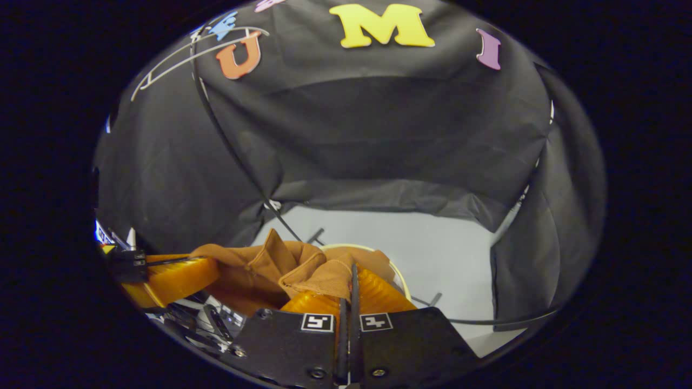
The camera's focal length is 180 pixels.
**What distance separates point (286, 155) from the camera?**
Somewhere near 0.888 m.

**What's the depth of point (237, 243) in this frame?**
Depth: 1.116 m.

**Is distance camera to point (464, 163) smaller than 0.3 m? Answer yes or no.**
No

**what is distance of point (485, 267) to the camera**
About 0.795 m from the camera.

